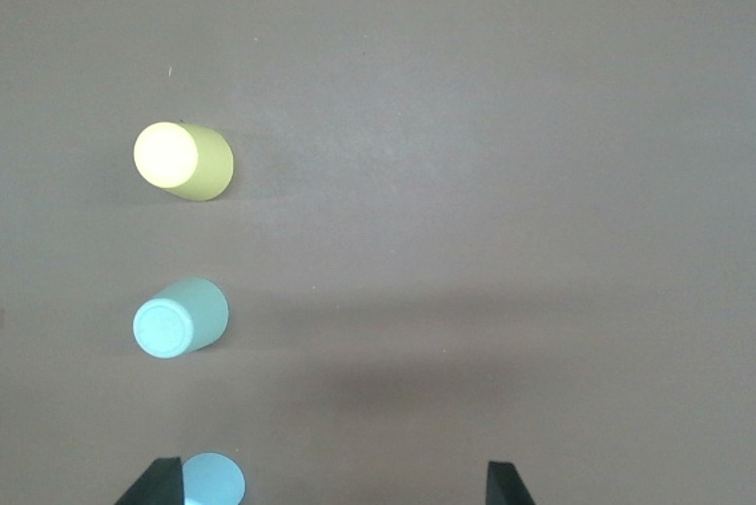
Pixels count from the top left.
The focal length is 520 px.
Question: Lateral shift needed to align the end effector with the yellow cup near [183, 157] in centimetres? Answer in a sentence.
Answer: Compared with the fingertips, the yellow cup near [183, 157] sits off to the side by 15.3 centimetres left.

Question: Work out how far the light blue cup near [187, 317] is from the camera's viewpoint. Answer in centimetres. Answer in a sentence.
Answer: The distance from the camera to the light blue cup near [187, 317] comes out to 46.6 centimetres.

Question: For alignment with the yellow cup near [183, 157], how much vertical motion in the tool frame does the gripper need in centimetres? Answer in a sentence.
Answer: The gripper's vertical error to the yellow cup near [183, 157], expressed in its own frame, is 13.7 centimetres up.

